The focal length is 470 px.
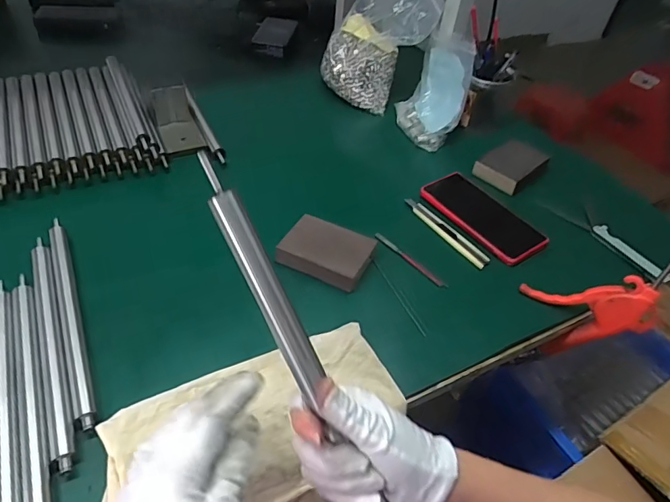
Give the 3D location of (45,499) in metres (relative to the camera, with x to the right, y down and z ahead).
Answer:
(-0.211, 0.182, 0.341)

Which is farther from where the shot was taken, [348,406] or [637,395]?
[637,395]

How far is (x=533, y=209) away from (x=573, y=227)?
0.178 ft

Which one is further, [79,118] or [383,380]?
[79,118]

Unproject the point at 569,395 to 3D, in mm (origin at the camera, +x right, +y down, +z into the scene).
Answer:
(373, 230, 759)

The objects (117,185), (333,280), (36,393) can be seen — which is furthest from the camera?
(117,185)

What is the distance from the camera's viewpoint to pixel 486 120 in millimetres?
731

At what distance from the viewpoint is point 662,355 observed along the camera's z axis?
30.79 inches

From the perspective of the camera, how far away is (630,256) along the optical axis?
0.58 m

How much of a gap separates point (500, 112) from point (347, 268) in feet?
1.33

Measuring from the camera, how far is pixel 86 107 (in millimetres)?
670

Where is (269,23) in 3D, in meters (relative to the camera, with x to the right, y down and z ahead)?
(-0.124, -0.435, 0.899)

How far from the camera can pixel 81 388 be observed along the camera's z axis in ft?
1.31

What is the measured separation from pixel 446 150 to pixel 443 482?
21.68 inches

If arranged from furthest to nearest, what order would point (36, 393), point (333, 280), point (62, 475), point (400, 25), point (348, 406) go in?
point (400, 25), point (333, 280), point (36, 393), point (62, 475), point (348, 406)

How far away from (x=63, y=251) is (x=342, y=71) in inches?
18.91

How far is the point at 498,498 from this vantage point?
12.79 inches

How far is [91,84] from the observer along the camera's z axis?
71.0 cm

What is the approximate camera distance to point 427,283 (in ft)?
1.78

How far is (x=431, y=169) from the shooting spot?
2.607 feet

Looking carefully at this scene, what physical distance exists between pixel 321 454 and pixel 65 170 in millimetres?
497

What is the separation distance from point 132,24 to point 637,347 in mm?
1098

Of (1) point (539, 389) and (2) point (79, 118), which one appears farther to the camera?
(1) point (539, 389)
